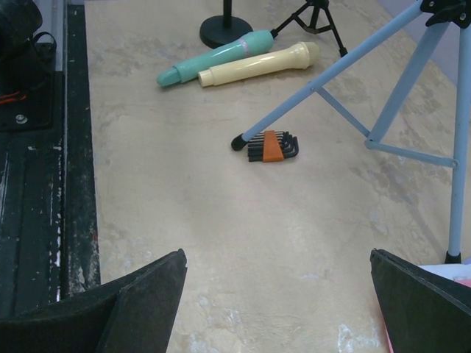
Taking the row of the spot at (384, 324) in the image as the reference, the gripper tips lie above it.
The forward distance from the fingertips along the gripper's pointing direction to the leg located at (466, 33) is 235 mm.
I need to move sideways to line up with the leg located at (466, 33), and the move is 183 mm to the right.
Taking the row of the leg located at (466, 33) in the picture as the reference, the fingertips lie below it.
